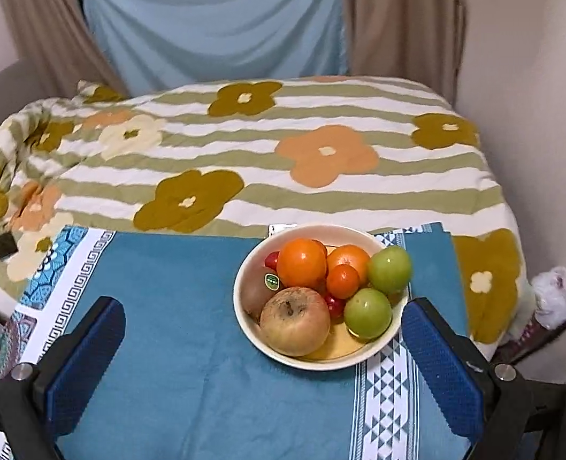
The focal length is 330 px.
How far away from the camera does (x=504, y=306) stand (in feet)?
1.81

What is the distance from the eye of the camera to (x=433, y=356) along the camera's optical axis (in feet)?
0.30

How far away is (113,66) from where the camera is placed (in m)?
1.45

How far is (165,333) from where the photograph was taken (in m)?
0.38

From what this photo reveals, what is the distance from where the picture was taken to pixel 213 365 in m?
0.35

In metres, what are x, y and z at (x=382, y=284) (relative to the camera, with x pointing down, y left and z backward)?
(0.059, -0.107, -0.338)

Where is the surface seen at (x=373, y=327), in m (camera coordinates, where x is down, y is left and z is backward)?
(0.102, -0.094, -0.322)

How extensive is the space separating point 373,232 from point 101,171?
871 mm

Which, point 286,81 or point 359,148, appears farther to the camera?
point 286,81

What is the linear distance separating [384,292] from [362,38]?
1258 millimetres

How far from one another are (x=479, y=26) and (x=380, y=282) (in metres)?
1.17

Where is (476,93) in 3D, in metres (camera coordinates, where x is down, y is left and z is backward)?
(-0.519, -0.776, -1.050)

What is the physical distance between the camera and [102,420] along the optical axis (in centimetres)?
29.5

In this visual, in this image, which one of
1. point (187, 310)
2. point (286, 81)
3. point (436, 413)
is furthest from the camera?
point (286, 81)

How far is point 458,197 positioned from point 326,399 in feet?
2.00

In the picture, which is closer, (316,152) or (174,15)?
(316,152)

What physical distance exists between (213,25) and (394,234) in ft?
4.61

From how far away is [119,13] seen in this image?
123.7 centimetres

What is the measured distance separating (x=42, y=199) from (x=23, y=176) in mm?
129

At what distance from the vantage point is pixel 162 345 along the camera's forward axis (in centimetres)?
36.6

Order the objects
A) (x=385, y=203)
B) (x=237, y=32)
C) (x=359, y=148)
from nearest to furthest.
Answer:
(x=385, y=203), (x=359, y=148), (x=237, y=32)

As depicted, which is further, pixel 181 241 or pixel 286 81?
pixel 286 81

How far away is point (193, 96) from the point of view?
1226 mm
